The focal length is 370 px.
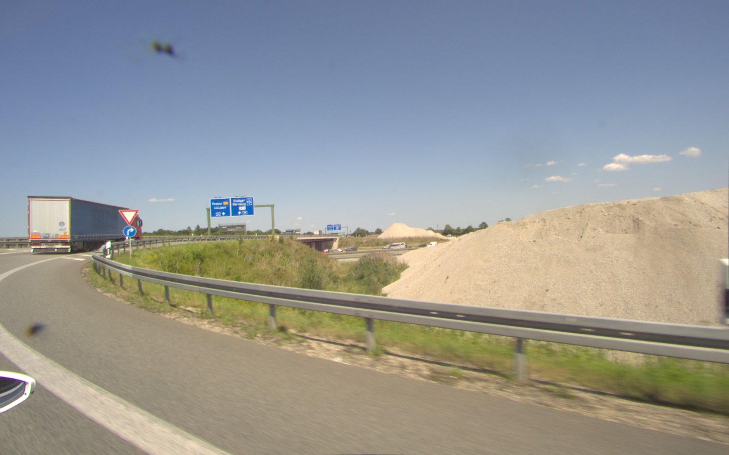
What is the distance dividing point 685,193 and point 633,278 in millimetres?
11254

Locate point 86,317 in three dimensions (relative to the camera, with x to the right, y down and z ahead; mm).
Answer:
(-5218, 1504, 6993)

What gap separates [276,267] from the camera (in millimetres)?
50657

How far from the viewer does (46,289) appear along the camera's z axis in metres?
10.1

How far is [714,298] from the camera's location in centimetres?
2006

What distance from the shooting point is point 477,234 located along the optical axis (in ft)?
128

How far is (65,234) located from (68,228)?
48 centimetres

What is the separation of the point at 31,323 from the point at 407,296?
31034 mm

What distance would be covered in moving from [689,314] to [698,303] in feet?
3.36

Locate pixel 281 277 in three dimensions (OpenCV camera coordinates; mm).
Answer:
(-10728, 5345, 48196)

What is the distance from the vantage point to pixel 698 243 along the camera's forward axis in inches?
921

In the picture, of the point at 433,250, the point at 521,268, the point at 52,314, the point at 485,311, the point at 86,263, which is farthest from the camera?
the point at 433,250

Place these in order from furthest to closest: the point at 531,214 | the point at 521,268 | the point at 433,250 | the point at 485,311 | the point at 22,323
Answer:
the point at 433,250, the point at 531,214, the point at 521,268, the point at 485,311, the point at 22,323

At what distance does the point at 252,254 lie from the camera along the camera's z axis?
175ft

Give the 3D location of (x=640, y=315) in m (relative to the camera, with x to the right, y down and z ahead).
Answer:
(15.28, 4.34, 20.67)

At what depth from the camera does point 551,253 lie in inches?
1078

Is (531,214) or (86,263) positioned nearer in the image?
(86,263)

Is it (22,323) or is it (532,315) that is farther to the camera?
(532,315)

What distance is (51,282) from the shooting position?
12.0 m

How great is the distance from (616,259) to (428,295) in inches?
542

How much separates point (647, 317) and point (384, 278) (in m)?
32.6

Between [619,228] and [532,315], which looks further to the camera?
[619,228]

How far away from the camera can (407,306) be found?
32.9 m
